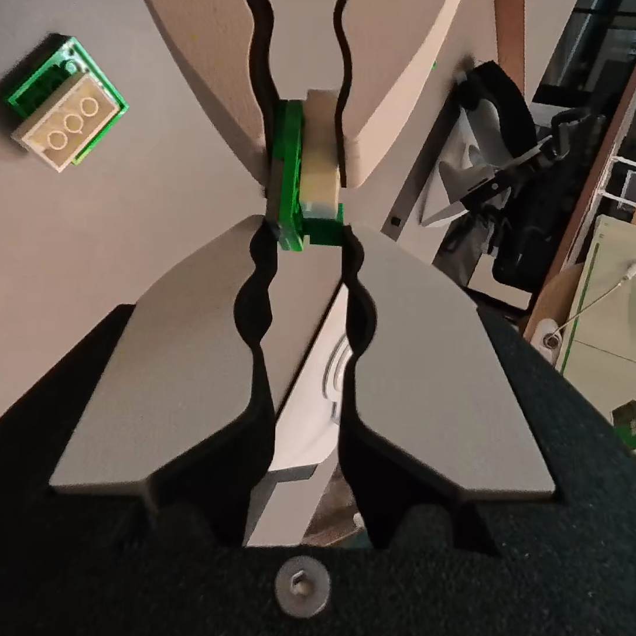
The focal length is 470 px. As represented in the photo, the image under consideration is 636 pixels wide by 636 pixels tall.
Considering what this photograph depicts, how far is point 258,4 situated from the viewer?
0.315 ft

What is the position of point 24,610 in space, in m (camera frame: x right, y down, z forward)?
(-0.030, 0.029, 0.051)

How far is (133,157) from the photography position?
0.196 meters

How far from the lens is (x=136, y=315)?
9.1cm

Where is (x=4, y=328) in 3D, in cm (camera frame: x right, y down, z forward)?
(-12.2, 0.2, 18.4)

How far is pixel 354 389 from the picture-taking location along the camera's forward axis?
0.258 ft

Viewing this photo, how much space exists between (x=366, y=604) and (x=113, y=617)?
0.99 inches

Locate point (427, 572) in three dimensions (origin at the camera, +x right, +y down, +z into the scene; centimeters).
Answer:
(1.2, 2.6, 5.5)

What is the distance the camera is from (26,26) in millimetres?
142

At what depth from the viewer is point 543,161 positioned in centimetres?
44.1

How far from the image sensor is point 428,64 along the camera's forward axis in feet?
0.323

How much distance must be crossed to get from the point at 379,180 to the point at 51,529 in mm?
378

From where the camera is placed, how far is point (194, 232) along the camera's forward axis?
245mm

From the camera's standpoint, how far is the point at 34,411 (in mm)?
74
